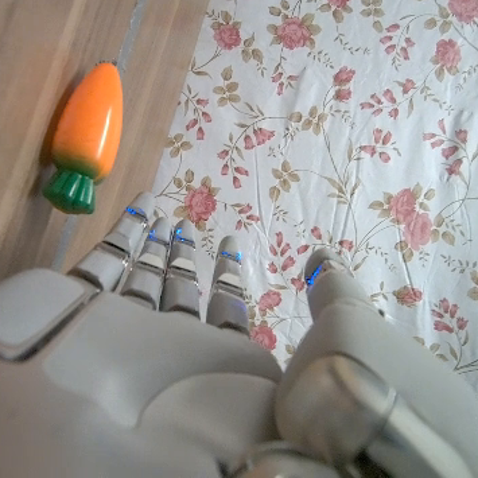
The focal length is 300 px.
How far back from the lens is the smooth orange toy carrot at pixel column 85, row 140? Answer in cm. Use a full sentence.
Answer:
Along the camera's viewing axis, the smooth orange toy carrot at pixel column 85, row 140 is 17.8 centimetres out.
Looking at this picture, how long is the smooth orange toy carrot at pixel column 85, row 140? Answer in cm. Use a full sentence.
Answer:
The length of the smooth orange toy carrot at pixel column 85, row 140 is about 9.3 centimetres.
